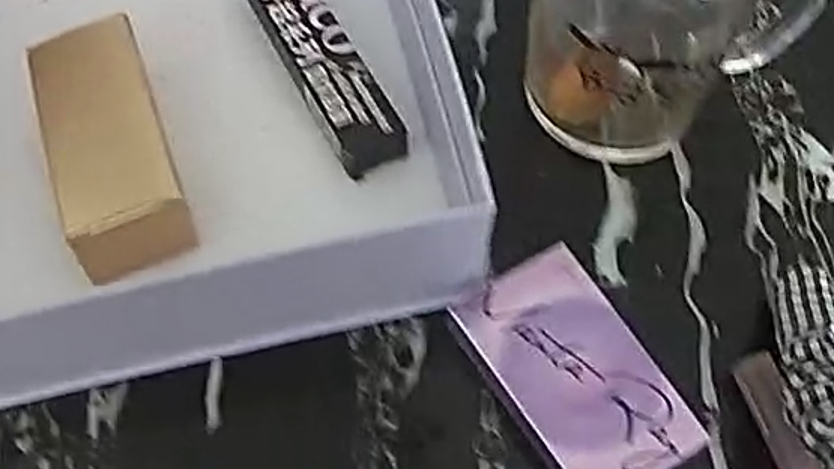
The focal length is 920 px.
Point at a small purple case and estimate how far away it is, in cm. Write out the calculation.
Location: (579, 384)
Endpoints: (517, 423), (636, 339)
Size in the image = sqrt((636 - 517)**2 + (423 - 339)**2) = 146 px
Real size ~ 5.2 cm
Depth = focal length * real size / size in the image = 920 * 5.2 / 146 = 32.8 cm
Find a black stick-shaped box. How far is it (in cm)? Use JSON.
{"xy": [323, 66], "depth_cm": 34.8}
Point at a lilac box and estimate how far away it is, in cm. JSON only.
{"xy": [164, 319], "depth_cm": 28.9}
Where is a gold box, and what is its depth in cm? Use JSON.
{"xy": [111, 148], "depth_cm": 30.3}
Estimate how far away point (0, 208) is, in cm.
33.0
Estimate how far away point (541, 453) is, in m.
0.32
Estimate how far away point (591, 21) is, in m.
0.29
